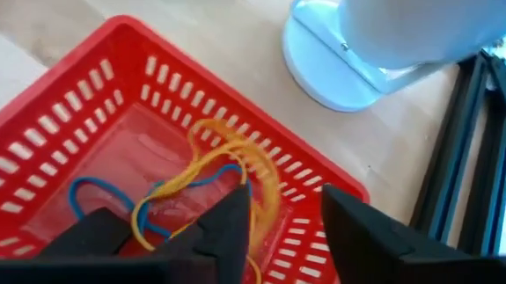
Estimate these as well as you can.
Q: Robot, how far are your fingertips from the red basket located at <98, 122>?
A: About 11.1 cm.
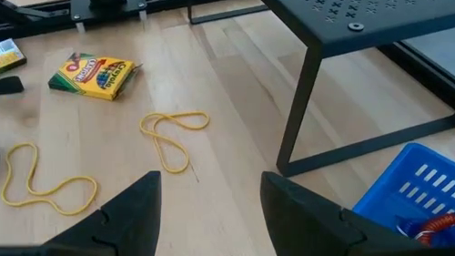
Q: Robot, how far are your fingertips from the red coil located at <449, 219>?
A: About 24.2 cm.
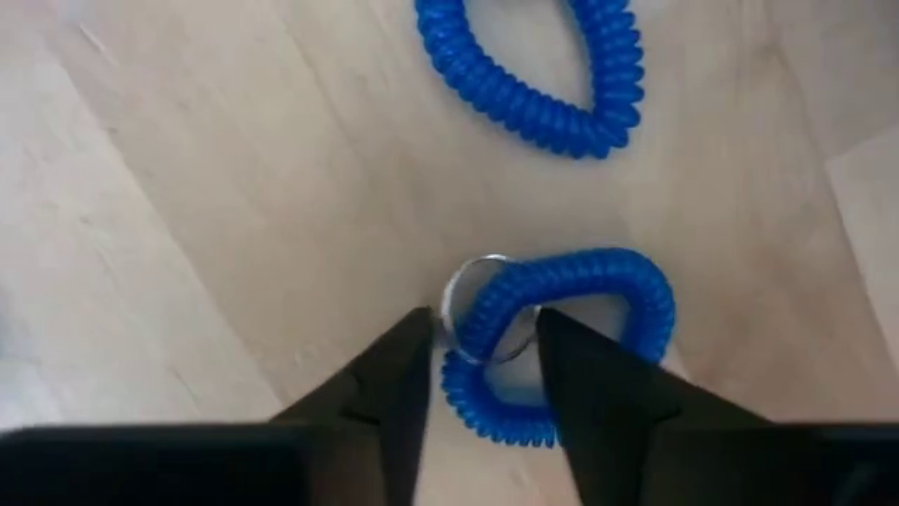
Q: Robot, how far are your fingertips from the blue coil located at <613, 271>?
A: About 3.1 cm.
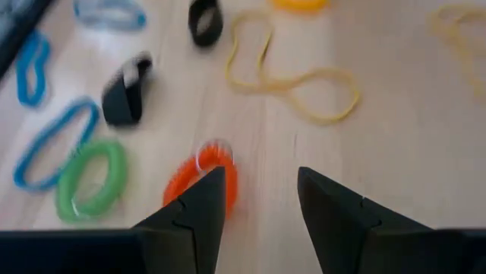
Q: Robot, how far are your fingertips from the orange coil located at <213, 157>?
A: About 5.3 cm.
